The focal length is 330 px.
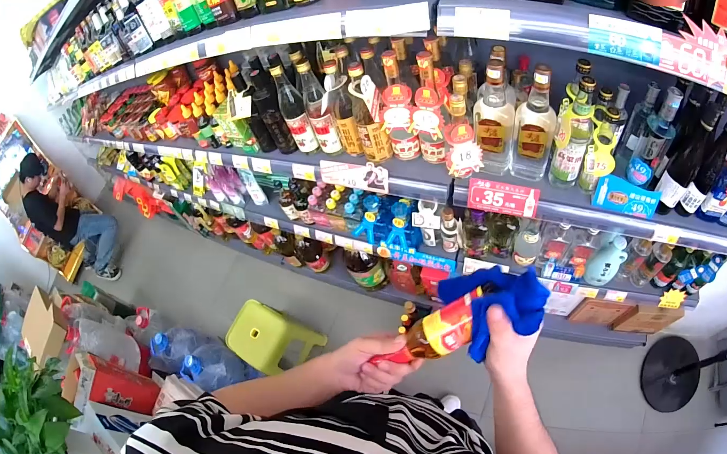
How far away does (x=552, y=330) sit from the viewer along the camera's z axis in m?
1.262

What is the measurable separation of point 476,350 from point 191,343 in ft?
4.747

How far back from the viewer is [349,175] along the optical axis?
0.782 meters

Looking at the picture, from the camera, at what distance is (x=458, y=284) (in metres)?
0.363

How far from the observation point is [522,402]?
1.068 feet

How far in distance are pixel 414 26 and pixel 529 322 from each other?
399 millimetres

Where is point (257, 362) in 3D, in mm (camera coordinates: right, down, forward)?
(-469, 581, 1281)

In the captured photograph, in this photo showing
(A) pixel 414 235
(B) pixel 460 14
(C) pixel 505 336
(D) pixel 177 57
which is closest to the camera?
(C) pixel 505 336

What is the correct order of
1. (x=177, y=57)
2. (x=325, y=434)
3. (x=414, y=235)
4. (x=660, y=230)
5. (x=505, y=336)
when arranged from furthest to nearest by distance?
(x=414, y=235) > (x=177, y=57) > (x=660, y=230) > (x=505, y=336) > (x=325, y=434)

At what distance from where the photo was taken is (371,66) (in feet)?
2.170

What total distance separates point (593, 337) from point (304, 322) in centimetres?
138.6

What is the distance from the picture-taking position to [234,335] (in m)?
1.304

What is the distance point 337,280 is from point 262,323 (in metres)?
0.420

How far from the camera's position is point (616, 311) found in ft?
2.994

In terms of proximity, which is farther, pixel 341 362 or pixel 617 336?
pixel 617 336

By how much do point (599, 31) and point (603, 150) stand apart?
0.910 feet

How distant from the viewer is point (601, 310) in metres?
0.952

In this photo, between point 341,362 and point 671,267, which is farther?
point 671,267

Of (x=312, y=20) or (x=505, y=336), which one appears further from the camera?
(x=312, y=20)

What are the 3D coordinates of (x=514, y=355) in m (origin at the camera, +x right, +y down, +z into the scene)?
(0.159, 0.144, 0.311)

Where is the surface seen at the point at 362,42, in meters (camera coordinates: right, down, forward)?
(-0.015, -0.409, 0.649)

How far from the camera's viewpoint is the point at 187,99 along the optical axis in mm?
1062

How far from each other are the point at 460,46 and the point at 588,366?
1.555 meters
